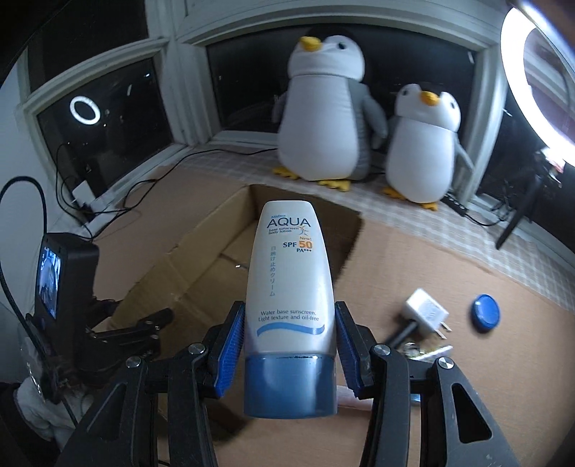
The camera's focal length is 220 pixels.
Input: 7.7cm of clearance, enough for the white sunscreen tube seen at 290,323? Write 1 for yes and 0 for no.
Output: 1
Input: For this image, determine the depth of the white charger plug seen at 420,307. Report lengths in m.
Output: About 0.196m.
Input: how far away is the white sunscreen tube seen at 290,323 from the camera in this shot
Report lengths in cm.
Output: Roughly 9.3cm from the viewpoint.
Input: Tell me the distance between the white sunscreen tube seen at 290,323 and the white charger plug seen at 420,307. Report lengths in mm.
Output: Estimated: 173mm.
